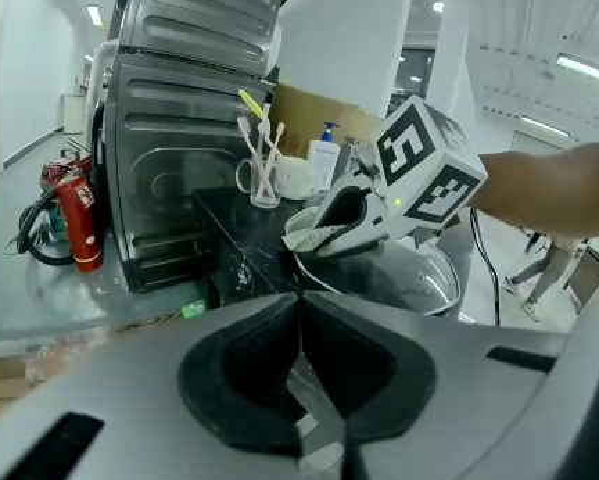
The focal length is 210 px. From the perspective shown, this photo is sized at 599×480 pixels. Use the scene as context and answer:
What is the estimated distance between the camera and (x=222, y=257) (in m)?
0.351

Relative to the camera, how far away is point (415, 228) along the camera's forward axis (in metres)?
0.175

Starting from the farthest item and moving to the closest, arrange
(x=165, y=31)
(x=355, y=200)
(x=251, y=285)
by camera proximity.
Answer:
1. (x=165, y=31)
2. (x=251, y=285)
3. (x=355, y=200)

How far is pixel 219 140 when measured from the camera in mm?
627

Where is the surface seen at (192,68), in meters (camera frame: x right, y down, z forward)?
(-0.314, -0.476, 0.426)

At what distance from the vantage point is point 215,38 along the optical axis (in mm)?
406

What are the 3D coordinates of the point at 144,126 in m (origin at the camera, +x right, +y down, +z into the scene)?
(-0.442, -0.299, 0.448)

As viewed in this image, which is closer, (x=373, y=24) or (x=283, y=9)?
(x=373, y=24)

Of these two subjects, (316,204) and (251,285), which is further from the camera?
(316,204)

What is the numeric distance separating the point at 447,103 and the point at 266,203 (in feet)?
6.624

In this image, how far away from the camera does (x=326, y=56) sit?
1.192m

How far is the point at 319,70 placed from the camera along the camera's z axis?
1.270 metres

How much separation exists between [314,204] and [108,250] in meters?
1.090

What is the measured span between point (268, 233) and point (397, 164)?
241mm

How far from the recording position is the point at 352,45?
1034 millimetres

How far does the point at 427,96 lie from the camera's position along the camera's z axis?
1472 mm

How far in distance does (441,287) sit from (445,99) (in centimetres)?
201.6
